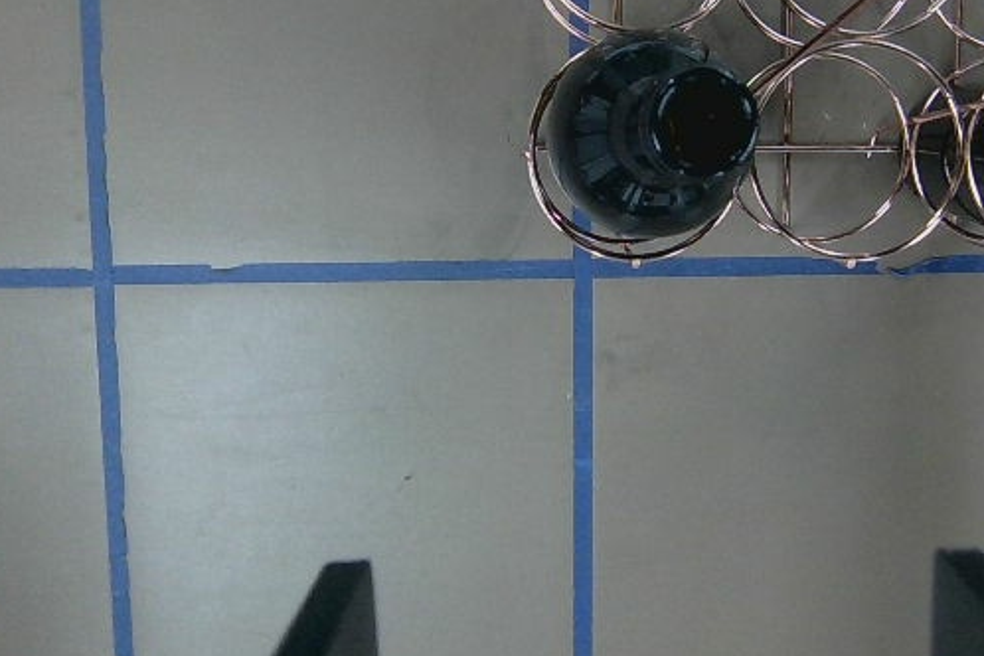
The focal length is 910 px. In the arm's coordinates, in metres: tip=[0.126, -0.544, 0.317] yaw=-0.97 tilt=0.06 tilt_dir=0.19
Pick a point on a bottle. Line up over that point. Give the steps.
Bottle: pixel (651, 123)
Where the gripper would land: (590, 326)
Error right in the picture ~ 0.007 m
Error up in the picture ~ 0.083 m
Picture right, in the arm's axes = (cos(yaw), sin(yaw)) = (cos(-0.97), sin(-0.97)) = (0.565, -0.825)
Picture up, in the arm's axes = (-sin(yaw), cos(yaw)) = (0.825, 0.565)
Move = error right * picture right + error up * picture up = 0.007 * (0.565, -0.825) + 0.083 * (0.825, 0.565) = (0.072, 0.041) m
Target = tip + move = (0.126, -0.544) + (0.072, 0.041) = (0.198, -0.503) m
Length of the move = sqrt(0.072**2 + 0.041**2) = 0.083 m
Already lined up (within 0.02 m)? 0.083 >= 0.02, so no
